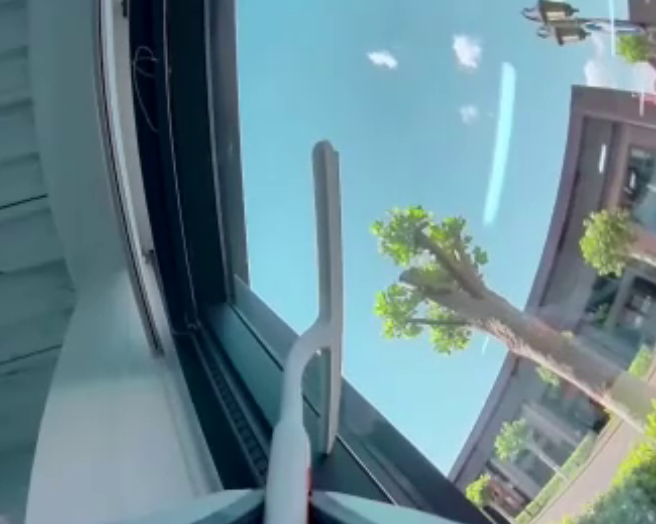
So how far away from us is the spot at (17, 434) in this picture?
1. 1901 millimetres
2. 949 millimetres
2
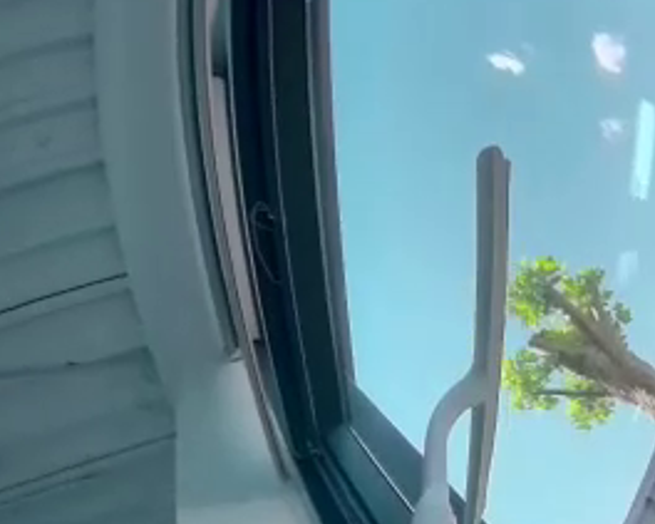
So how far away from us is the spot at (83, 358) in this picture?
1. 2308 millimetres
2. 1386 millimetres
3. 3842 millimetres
2
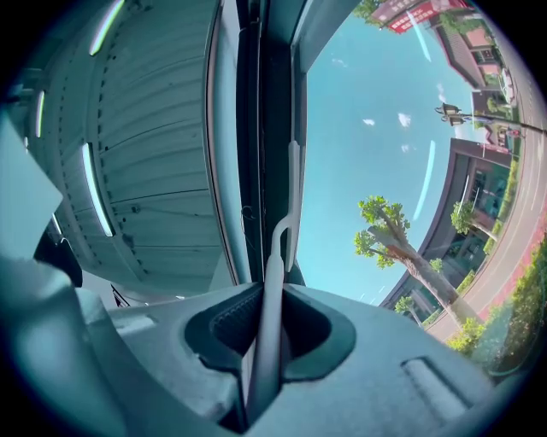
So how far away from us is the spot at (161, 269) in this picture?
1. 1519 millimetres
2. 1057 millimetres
1
